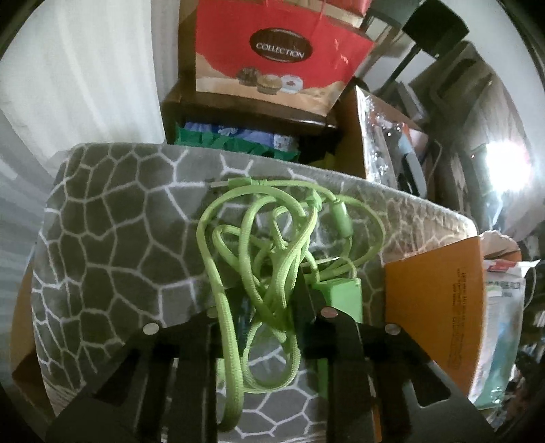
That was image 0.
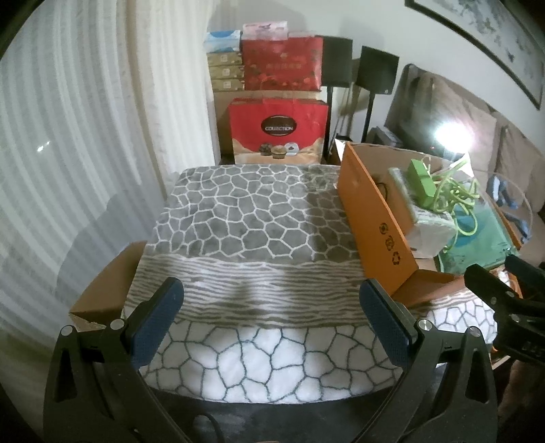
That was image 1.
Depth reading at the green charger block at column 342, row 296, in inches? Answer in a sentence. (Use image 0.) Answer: Along the camera's viewing axis, the green charger block at column 342, row 296 is 4.5 inches out.
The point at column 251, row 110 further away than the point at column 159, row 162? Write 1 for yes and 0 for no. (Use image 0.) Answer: 1
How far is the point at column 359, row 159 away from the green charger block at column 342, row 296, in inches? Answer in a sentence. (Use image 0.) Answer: The point at column 359, row 159 and the green charger block at column 342, row 296 sit about 14.9 inches from each other.
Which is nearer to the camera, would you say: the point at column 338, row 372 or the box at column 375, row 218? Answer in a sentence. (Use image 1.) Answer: For the point at column 338, row 372 versus the box at column 375, row 218, closer to the camera is the point at column 338, row 372.
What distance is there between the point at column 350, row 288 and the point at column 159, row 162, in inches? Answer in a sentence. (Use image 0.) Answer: The estimated distance from the point at column 159, row 162 to the point at column 350, row 288 is 6.4 inches.
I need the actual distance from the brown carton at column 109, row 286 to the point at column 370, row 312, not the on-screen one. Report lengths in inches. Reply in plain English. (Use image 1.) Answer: Straight-line distance, the brown carton at column 109, row 286 to the point at column 370, row 312: 21.3 inches.
